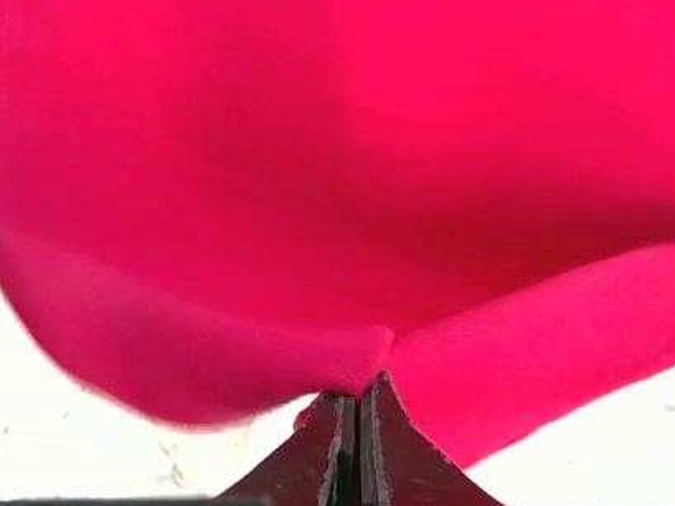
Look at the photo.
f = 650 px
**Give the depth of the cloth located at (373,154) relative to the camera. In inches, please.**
15.1 inches

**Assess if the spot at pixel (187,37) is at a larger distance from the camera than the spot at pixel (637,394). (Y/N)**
N

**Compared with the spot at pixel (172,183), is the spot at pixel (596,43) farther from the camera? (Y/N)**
Y

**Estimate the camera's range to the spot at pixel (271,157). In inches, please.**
14.4 inches

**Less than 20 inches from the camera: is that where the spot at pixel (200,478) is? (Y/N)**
Y

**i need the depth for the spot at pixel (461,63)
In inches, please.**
15.9 inches

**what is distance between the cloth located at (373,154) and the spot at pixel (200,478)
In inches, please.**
8.3 inches

